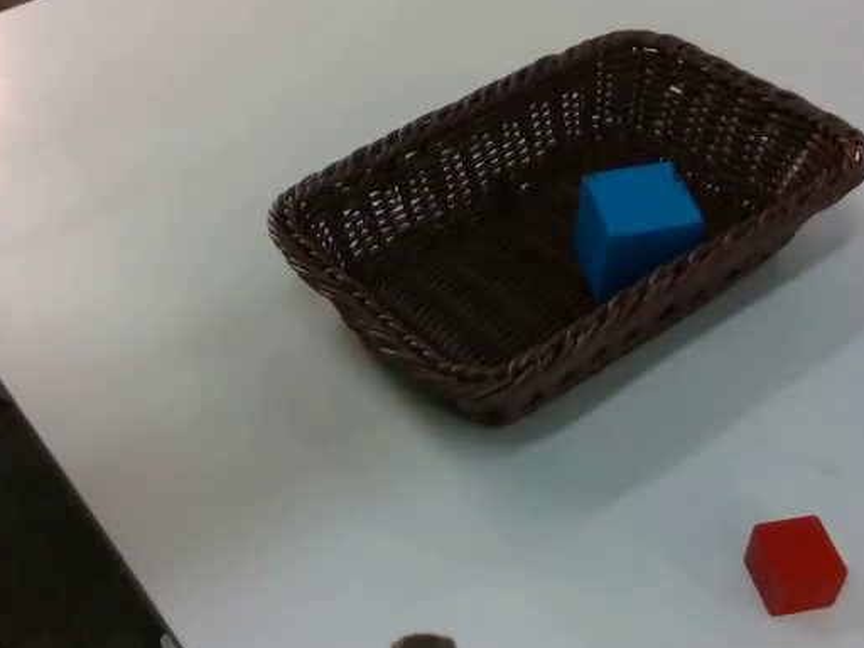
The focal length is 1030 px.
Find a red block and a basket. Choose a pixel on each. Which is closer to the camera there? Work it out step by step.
Red block: at (795, 566), depth ~ 42.7 cm
Basket: at (365, 304), depth ~ 49.4 cm
Comparison: 42.7 < 49.4
Closer: red block
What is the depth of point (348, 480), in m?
0.507
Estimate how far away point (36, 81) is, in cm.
78.8
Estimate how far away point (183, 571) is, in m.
0.476
